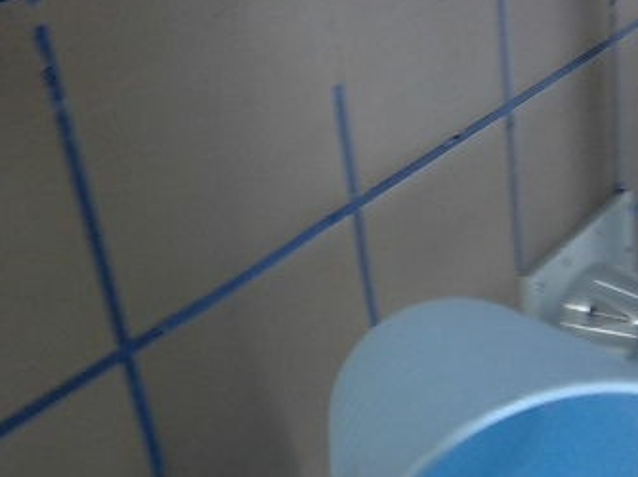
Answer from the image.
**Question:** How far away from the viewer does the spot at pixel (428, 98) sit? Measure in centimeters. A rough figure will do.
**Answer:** About 80cm.

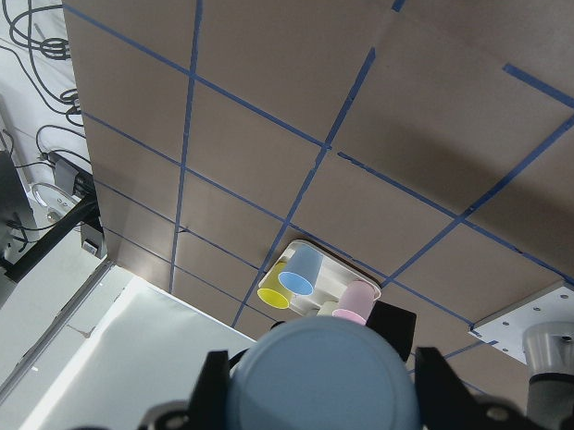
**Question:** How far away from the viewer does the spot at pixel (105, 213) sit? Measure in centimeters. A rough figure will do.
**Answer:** About 120cm.

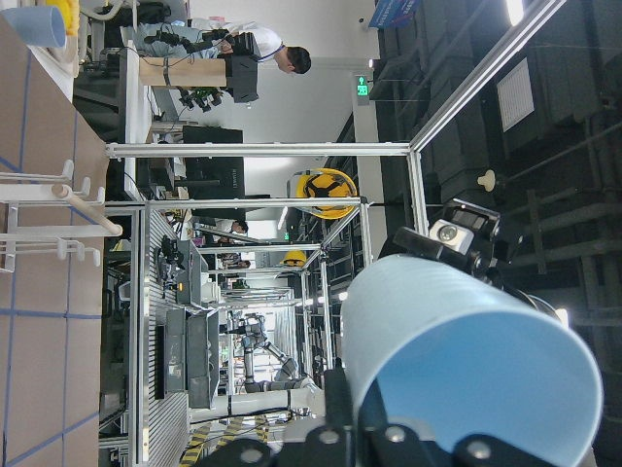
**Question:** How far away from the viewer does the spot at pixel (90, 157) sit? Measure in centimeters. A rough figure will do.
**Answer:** About 115cm.

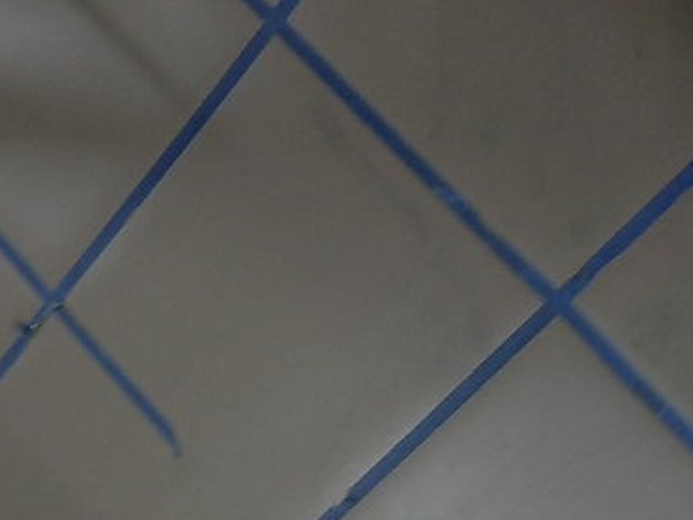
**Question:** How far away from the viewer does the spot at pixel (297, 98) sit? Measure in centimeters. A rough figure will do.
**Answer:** About 54cm.

